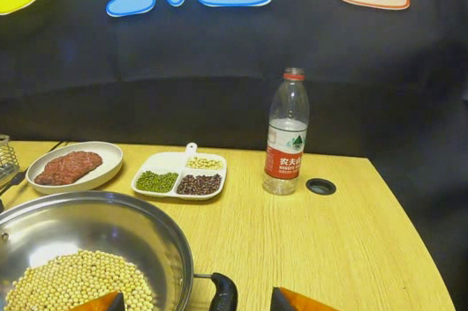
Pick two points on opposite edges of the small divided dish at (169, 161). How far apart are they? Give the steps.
Actual size ≈ 16.9 cm
Edge pixels: (140, 167), (226, 174)
Size in pixels = sqrt((226 - 140)^2 + (174 - 167)^2) = 86 px
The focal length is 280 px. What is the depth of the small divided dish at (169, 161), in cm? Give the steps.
Distance from the camera = focal length * actual size / size in pixels = 280 * 16.9 / 86 = 55.0 cm
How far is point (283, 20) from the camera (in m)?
0.449
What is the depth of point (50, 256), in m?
0.319
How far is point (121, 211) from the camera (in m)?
0.342
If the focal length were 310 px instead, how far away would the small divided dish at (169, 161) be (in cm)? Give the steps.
Distance from the camera = focal length * actual size / size in pixels = 310 * 16.9 / 86 = 60.9 cm
